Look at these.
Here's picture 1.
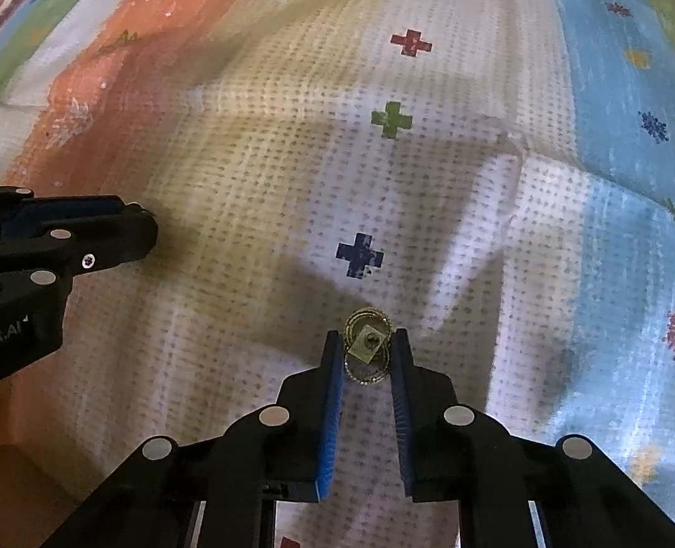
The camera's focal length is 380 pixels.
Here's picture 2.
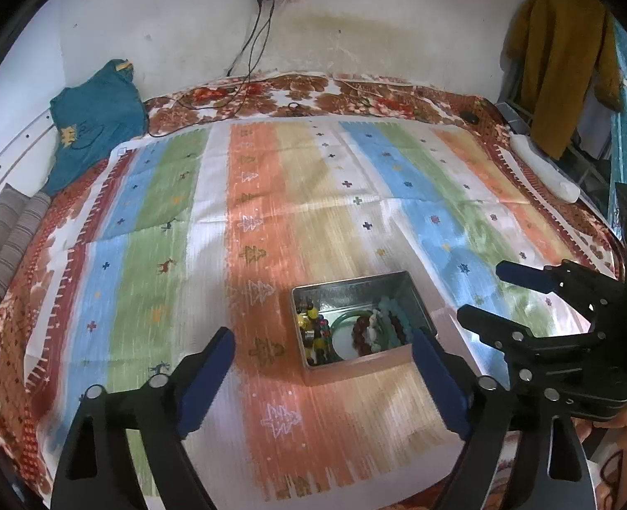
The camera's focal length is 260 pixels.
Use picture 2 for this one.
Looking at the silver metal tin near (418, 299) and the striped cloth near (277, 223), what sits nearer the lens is the silver metal tin.
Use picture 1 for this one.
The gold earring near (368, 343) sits 12 cm from the camera.
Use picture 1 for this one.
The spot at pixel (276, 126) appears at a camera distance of 15 cm.
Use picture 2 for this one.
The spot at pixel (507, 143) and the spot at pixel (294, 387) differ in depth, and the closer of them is the spot at pixel (294, 387).
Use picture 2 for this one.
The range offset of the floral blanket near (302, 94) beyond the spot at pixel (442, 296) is 46 cm.
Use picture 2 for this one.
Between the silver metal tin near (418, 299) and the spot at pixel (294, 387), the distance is 17 cm.
